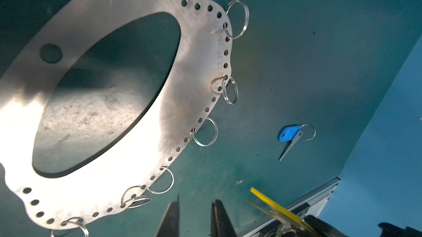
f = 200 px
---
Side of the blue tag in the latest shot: right.
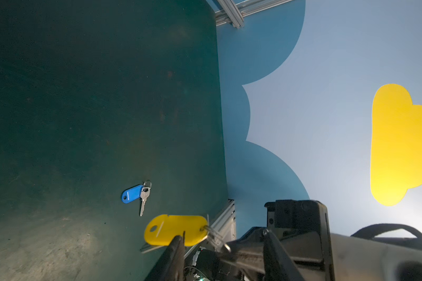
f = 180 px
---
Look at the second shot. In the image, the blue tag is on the left.
